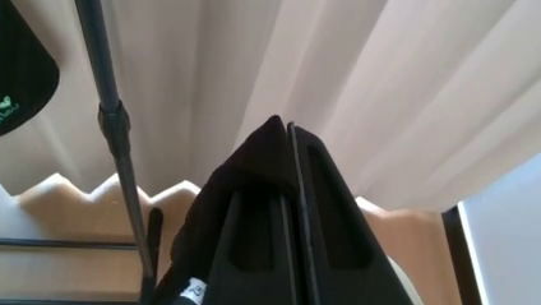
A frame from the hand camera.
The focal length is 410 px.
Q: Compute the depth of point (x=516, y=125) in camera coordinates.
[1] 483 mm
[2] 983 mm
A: [2] 983 mm
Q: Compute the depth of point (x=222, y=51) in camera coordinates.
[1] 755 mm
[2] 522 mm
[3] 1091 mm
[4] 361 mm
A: [1] 755 mm
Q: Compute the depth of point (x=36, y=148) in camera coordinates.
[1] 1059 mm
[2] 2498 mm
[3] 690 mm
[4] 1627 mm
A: [1] 1059 mm
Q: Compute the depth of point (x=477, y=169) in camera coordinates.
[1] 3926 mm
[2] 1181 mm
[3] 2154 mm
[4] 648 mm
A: [2] 1181 mm
